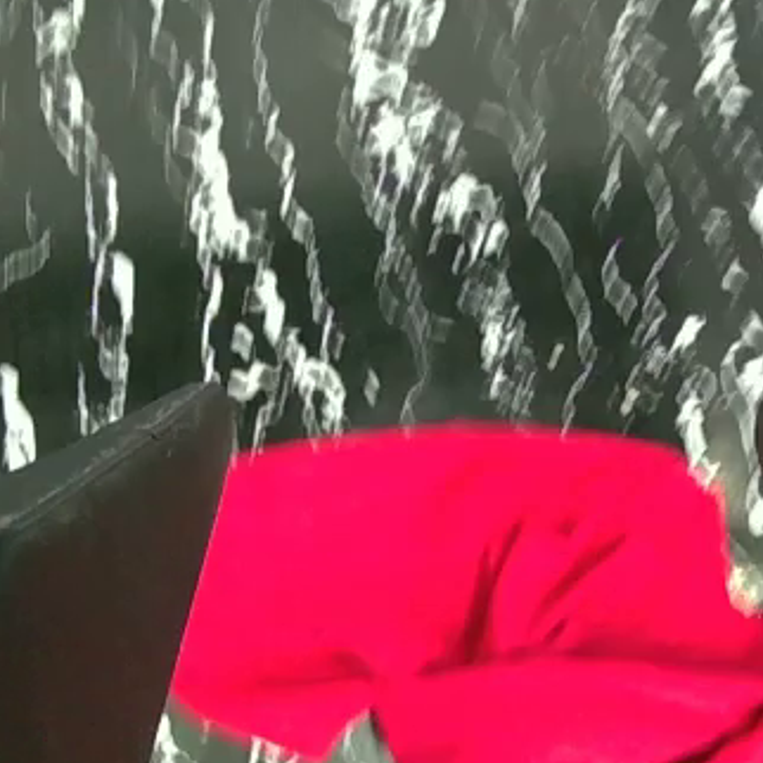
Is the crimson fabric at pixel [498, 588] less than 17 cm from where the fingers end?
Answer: no
